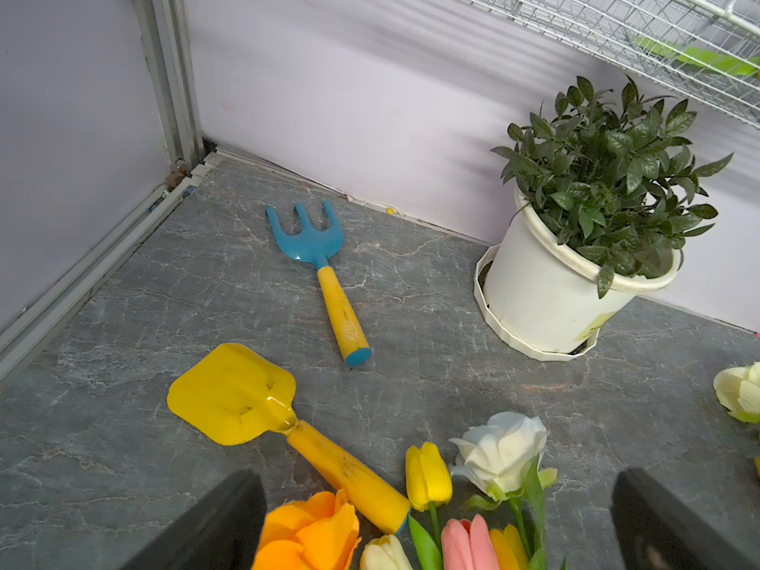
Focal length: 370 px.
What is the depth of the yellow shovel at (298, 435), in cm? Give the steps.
Physical span ≈ 19.3 cm
Endpoints: (189, 369), (409, 502)
Span in pixels = √((409 - 189)² + (502 - 369)²) = 257 px
Distance = focal length · physical span / span in pixels = 370 · 19.3 / 257 = 27.8 cm
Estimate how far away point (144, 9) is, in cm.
37.2
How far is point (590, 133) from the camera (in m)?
0.30
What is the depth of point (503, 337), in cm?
40.8
